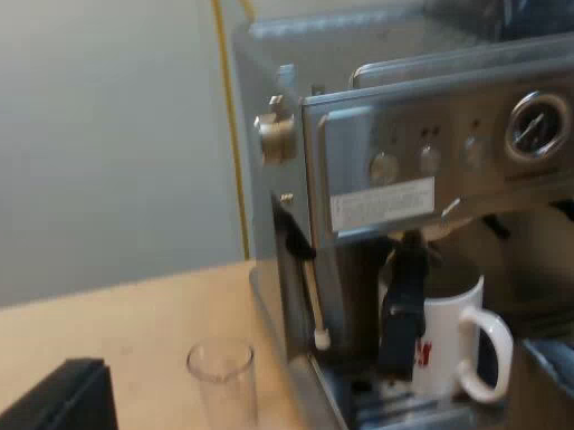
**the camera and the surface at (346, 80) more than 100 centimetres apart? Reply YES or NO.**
NO

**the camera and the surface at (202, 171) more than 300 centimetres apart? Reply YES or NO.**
NO

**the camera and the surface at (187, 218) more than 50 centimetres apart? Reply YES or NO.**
YES

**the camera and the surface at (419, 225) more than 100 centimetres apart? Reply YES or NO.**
NO

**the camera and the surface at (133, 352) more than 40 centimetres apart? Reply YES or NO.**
YES

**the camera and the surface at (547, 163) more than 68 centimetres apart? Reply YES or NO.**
NO

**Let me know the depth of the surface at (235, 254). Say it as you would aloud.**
One hundred twenty-eight centimetres

